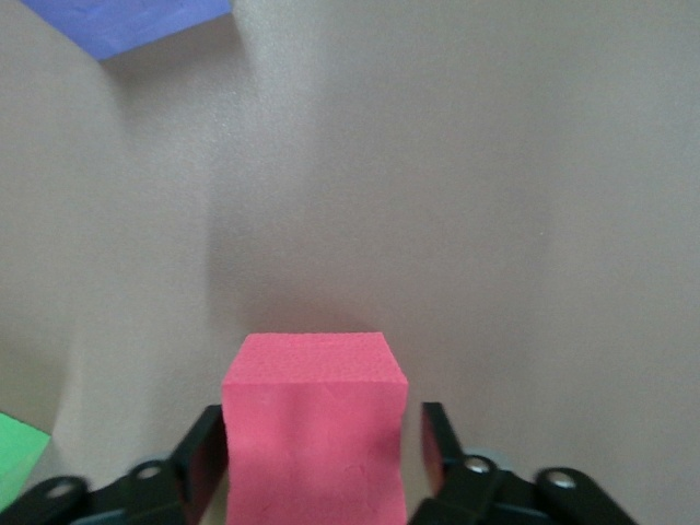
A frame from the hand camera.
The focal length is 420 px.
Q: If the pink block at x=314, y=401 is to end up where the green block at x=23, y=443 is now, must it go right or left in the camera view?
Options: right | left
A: left
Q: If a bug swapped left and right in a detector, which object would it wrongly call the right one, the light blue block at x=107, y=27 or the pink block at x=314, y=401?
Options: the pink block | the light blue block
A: the light blue block
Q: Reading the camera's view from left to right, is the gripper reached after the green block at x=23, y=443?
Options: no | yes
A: yes
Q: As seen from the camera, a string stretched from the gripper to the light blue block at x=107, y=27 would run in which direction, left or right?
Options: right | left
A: left
